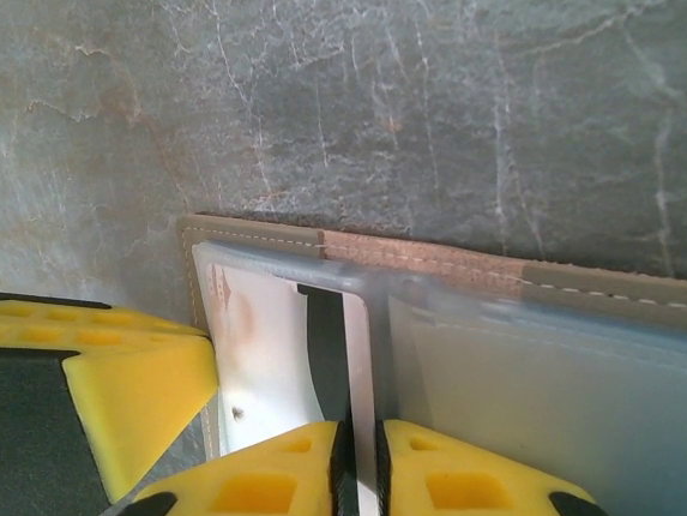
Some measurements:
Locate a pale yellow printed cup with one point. Pale yellow printed cup not found
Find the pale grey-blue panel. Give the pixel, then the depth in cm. (547,389), 7 cm
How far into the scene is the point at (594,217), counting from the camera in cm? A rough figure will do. 6 cm
